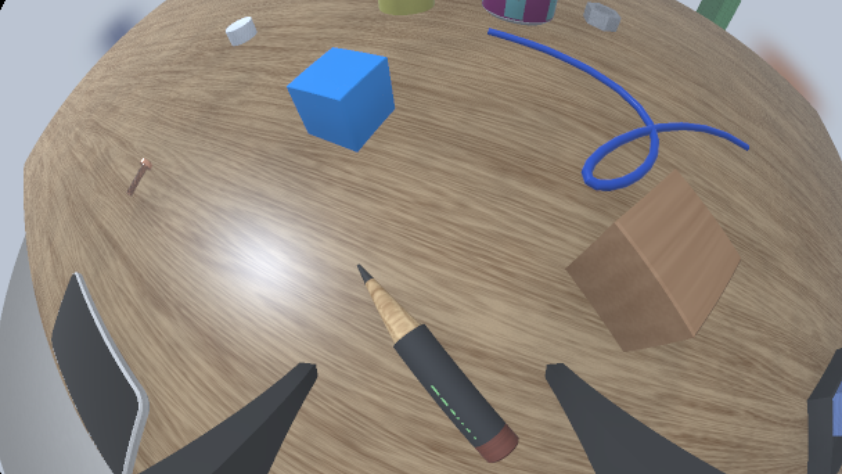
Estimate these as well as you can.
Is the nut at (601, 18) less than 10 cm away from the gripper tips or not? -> No.
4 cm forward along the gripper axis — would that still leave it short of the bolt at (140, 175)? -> Yes.
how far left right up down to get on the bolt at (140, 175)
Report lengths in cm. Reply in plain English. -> Just 21.4 cm left and 8.7 cm up.
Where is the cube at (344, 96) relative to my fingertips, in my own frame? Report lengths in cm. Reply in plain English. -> 3.7 cm left, 10.4 cm up and 3.4 cm forward to get there.
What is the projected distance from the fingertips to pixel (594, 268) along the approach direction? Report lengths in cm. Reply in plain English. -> Something like 1.0 cm.
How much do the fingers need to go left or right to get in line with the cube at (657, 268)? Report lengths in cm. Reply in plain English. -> From here, 6.8 cm right.
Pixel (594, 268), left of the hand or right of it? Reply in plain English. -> right
